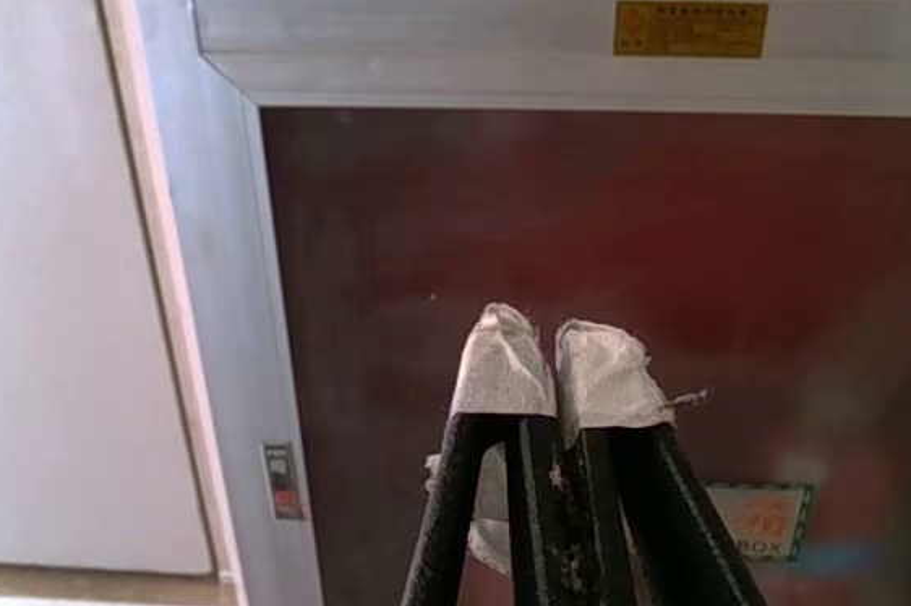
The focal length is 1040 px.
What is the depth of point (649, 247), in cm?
73.4
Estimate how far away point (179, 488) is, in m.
1.24
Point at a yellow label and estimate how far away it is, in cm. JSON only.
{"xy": [691, 28], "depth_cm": 64.1}
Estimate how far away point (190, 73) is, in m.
0.69
